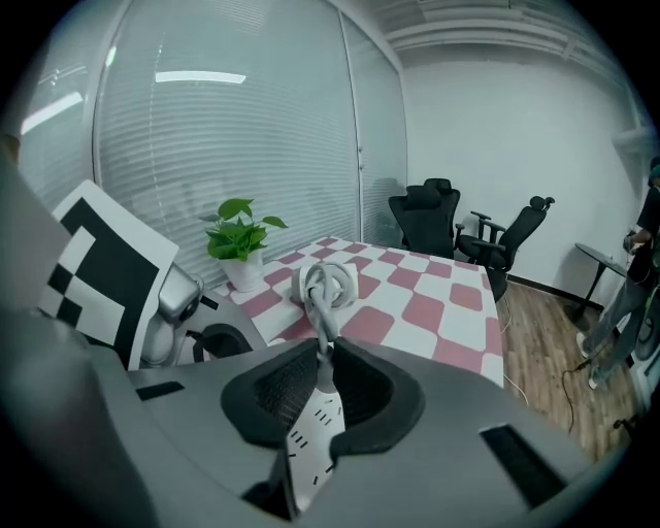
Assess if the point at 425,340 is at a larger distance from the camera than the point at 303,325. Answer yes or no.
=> no
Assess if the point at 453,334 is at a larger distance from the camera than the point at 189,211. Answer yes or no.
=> no
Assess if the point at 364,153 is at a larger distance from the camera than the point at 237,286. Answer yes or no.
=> yes
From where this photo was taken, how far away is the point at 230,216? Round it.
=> 0.32 m
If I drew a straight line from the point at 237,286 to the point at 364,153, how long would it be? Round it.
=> 1.00 m
